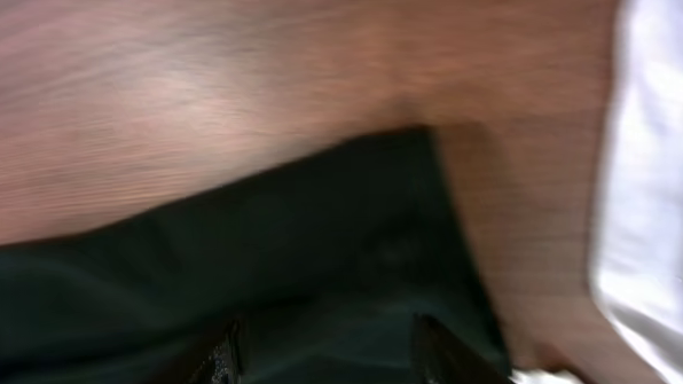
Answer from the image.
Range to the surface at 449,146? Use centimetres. 15.8
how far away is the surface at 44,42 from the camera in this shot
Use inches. 7.9
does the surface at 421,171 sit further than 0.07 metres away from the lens Yes.
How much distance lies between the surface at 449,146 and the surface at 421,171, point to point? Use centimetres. 1.6
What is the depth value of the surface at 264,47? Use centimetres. 16.7
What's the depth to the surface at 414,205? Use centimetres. 17.0
